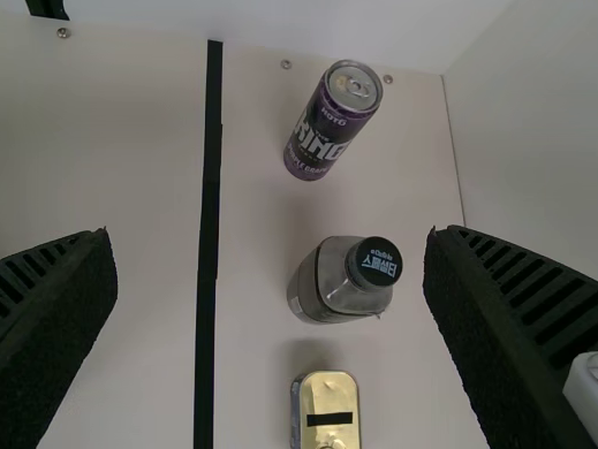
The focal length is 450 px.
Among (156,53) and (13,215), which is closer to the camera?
(13,215)

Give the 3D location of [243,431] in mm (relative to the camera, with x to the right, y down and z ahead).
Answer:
(-52, 193, 427)

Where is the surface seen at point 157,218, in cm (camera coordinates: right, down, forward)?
(-14.5, -0.7, 46.5)

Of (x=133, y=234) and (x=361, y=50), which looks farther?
(x=361, y=50)

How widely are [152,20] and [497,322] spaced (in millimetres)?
540

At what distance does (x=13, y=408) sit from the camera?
7.2 cm

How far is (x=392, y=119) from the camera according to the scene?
1.913 feet

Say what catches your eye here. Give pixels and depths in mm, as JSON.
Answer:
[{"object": "black strip", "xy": [207, 225], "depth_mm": 477}]

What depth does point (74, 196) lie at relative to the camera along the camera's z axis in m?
0.450

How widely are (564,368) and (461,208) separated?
52.8cm

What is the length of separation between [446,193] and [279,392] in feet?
1.028

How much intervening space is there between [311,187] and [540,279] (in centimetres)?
44.0

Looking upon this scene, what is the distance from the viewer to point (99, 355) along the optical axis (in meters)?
0.414

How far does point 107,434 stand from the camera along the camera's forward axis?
397 mm

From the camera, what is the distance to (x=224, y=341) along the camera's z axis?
17.56 inches

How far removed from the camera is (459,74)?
1.944ft

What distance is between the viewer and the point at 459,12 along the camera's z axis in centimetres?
51.7
